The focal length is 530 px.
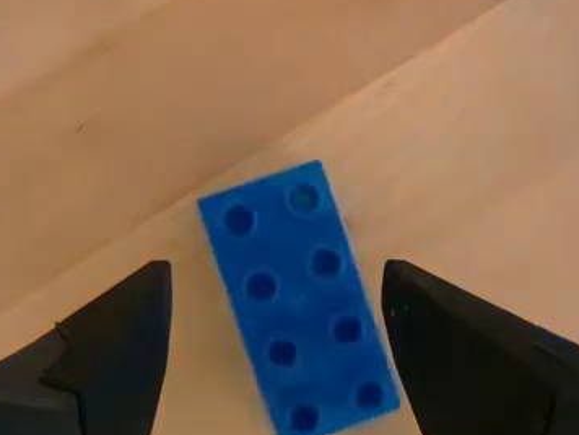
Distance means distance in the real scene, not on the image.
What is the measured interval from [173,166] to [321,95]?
0.046 metres

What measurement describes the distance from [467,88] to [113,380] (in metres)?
0.132

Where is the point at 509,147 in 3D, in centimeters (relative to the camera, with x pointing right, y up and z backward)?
(6.3, 2.1, -16.1)

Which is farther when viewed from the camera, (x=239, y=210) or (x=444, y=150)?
(x=444, y=150)

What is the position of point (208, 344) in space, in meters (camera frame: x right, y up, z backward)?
(-0.022, -0.034, -0.143)

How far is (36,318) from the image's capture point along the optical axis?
0.433ft

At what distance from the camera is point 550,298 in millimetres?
164

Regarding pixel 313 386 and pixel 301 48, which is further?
pixel 301 48

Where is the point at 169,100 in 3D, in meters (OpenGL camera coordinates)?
(-0.033, 0.032, -0.139)

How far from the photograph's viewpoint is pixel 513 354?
0.073 meters

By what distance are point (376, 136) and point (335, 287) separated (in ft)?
0.158

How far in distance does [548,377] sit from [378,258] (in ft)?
0.281

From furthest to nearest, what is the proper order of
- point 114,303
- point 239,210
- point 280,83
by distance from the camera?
point 280,83 → point 239,210 → point 114,303

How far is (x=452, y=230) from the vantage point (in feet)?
0.517

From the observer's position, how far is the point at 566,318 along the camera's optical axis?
166mm

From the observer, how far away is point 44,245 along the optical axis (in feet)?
0.433

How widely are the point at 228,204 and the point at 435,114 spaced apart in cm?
7.0

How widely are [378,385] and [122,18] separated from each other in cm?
11.4

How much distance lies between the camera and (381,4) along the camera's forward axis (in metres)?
0.152

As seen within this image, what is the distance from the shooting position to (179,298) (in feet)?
0.461

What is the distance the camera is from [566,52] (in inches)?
6.49

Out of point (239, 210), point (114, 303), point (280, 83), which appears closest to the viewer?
point (114, 303)

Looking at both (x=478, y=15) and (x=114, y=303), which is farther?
(x=478, y=15)
